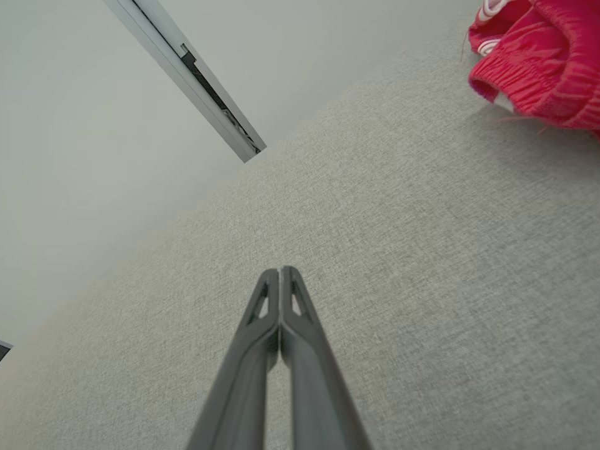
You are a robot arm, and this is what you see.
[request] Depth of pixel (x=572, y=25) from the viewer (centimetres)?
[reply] 13.3 cm
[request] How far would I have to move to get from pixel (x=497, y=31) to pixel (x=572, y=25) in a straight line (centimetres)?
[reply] 10.8 cm
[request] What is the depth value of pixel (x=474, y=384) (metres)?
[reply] 0.124 m
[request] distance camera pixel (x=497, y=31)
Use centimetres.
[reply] 22.4 cm
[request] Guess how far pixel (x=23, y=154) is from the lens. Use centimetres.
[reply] 50.7 cm
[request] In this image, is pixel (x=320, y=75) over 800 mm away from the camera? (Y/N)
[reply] N
